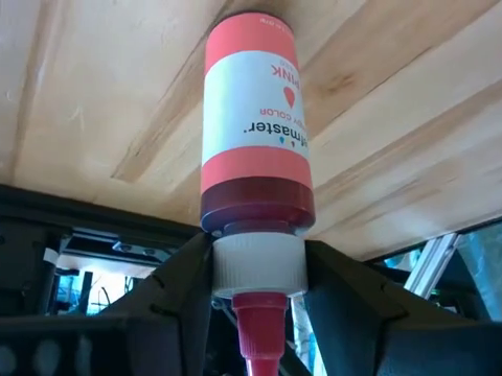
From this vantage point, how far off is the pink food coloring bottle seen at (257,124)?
10.3 centimetres
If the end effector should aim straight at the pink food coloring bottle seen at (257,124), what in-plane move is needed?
left: 0.2 centimetres, then up: 3.9 centimetres
